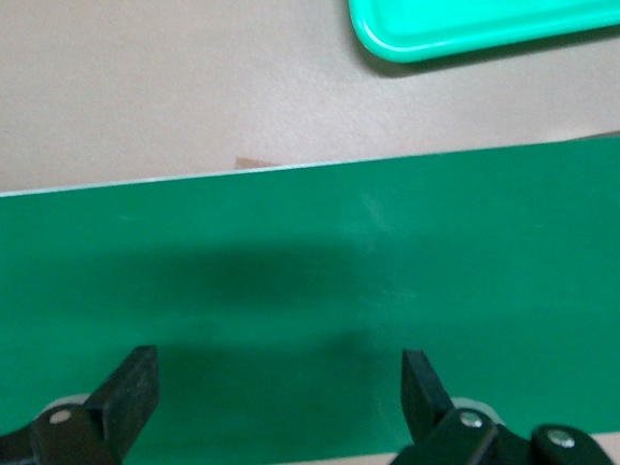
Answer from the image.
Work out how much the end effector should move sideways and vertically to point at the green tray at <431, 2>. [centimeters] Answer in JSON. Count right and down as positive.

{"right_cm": 8.9, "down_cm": -17.8}

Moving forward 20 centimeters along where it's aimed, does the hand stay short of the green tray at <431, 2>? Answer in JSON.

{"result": false}

